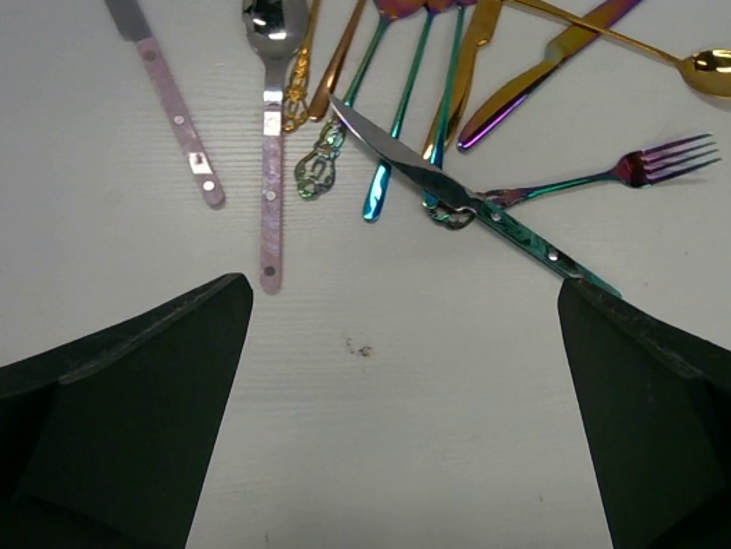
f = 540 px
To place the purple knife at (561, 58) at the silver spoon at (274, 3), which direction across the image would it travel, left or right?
left
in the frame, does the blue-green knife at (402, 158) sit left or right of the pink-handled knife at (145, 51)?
right
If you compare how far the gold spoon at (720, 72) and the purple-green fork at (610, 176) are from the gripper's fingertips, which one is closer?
purple-green fork
